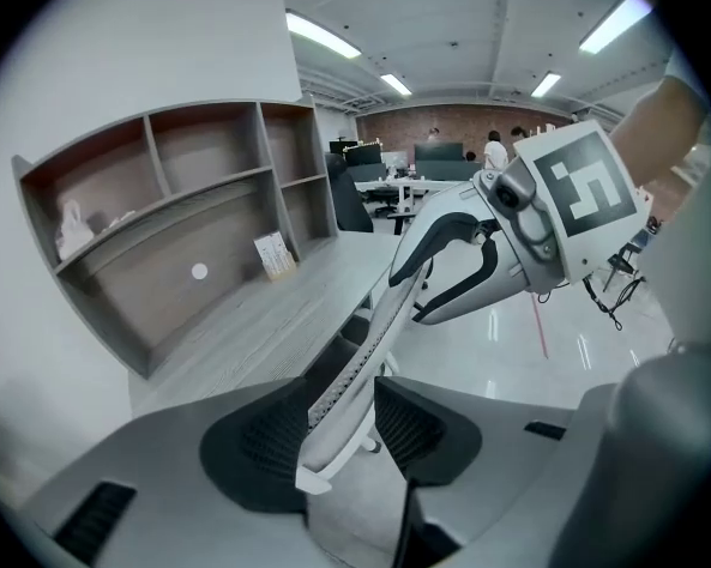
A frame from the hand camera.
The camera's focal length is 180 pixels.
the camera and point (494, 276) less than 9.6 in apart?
yes
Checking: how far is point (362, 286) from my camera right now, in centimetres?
48.9 cm
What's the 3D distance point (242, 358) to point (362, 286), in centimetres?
34.1 cm
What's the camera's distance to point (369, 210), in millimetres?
4047 mm
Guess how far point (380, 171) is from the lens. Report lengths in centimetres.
243.0 cm
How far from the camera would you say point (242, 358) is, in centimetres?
32.5 cm
